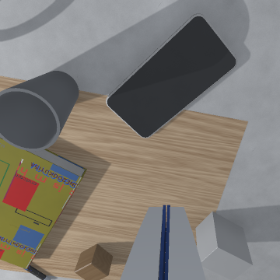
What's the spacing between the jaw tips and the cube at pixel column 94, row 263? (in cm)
38.4
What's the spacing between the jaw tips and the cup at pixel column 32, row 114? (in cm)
25.6
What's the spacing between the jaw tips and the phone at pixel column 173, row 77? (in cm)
22.9
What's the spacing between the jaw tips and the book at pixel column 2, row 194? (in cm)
37.2
